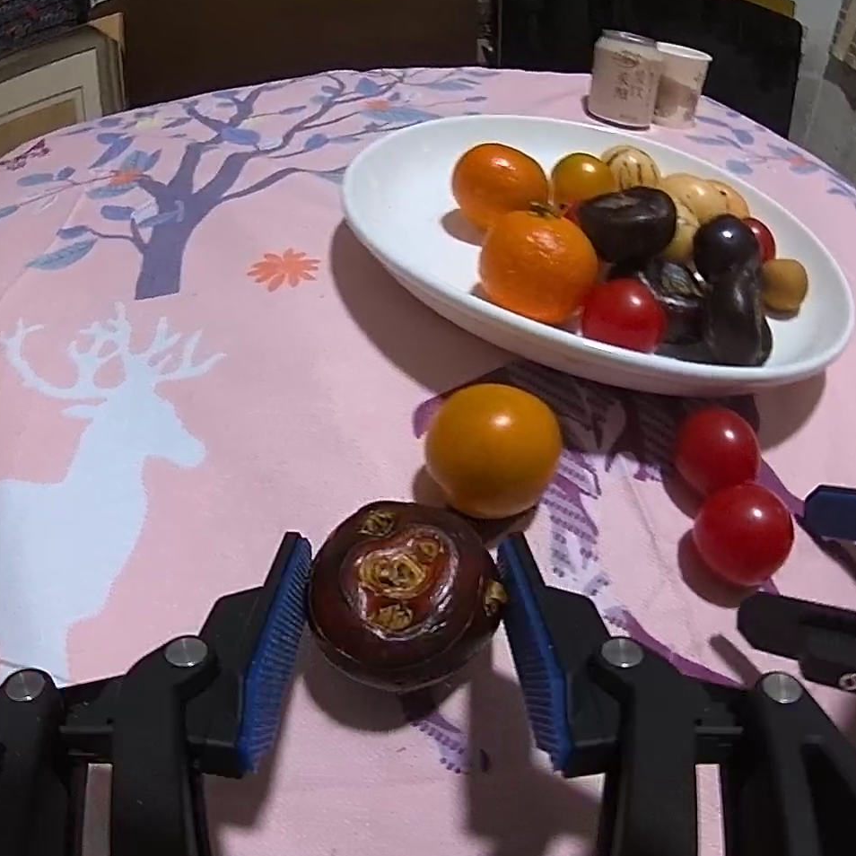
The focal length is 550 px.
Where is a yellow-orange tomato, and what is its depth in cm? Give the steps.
Location: (493, 450)
Edges: (430, 420), (551, 480)
Size in the image = √((551 − 430)² + (480 − 420)²) = 135 px
Physical size ≈ 3.7 cm
Distance = focal length × physical size / size in the image = 550 × 3.7 / 135 = 15.1 cm
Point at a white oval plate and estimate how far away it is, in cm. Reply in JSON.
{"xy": [402, 217], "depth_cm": 25.7}
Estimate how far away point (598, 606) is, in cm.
14.2
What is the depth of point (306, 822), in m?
0.10
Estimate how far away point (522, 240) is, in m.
0.19
